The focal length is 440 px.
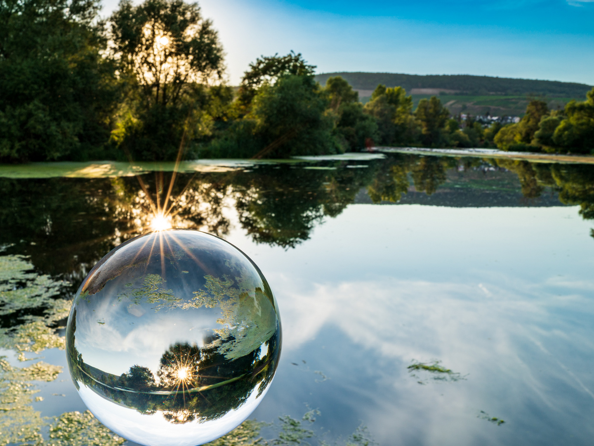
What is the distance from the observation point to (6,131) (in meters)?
19.2

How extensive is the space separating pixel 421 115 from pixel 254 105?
2125 inches

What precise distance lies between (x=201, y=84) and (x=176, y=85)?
1.47 metres

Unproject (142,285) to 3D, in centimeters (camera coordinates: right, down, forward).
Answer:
(-68, 27, 187)

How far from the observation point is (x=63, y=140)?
66.9ft

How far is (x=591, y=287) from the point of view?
5.87m

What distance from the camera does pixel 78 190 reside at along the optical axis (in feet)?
41.9

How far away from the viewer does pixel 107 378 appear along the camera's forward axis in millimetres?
1778

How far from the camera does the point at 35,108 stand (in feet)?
63.5

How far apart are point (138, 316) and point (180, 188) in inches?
512

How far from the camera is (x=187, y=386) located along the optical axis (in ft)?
5.91

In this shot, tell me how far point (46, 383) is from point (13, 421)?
0.46 m

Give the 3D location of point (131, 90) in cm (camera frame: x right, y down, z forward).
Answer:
(-1004, -803, 2566)

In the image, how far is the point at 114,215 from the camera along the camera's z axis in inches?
355

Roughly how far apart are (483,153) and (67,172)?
149 feet

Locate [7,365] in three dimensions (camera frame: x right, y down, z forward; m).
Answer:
(-2.20, 1.09, 3.15)

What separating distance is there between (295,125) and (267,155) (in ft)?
9.56

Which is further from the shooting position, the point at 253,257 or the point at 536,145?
the point at 536,145

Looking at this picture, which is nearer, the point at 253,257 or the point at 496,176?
the point at 253,257

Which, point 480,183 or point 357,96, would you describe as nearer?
point 480,183

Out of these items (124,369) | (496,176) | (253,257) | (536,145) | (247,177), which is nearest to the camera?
(124,369)

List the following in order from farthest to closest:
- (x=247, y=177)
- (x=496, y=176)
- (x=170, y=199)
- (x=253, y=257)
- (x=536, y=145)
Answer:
(x=536, y=145), (x=496, y=176), (x=247, y=177), (x=170, y=199), (x=253, y=257)

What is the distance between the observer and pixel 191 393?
5.92 ft
